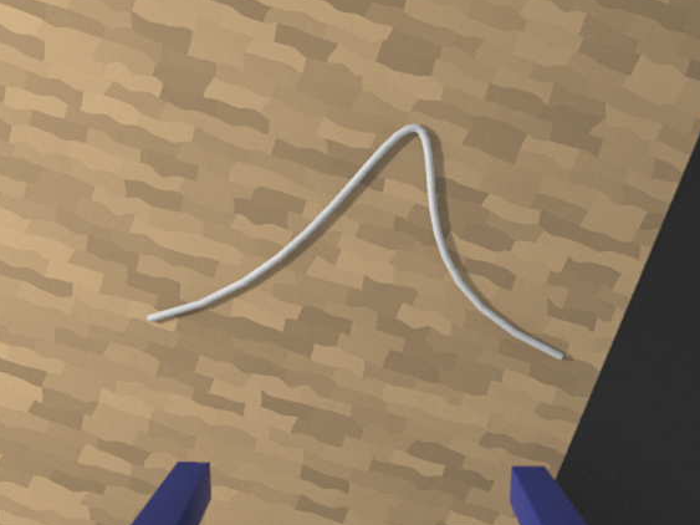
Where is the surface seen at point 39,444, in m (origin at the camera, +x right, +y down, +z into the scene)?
(-0.218, 0.128, 0.371)

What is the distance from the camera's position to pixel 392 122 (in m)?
0.336

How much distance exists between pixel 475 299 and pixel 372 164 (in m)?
0.113

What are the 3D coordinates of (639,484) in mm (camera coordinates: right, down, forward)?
(748, 572, 1354)

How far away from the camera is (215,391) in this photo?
366mm

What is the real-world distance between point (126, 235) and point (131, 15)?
13.9 centimetres

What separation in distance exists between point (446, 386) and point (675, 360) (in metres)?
1.203

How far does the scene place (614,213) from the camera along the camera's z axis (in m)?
0.347

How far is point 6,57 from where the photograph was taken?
0.328 meters

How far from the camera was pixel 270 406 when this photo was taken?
1.206 ft

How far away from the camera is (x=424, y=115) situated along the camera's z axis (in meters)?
0.336

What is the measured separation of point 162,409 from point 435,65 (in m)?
0.297

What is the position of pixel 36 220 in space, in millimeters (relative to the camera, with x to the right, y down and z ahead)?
(-207, -28, 345)

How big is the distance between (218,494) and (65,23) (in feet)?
1.088

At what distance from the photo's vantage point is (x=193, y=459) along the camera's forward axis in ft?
1.226

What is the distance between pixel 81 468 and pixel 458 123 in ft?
1.160

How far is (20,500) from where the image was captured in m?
0.378

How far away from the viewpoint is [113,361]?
36.1 cm
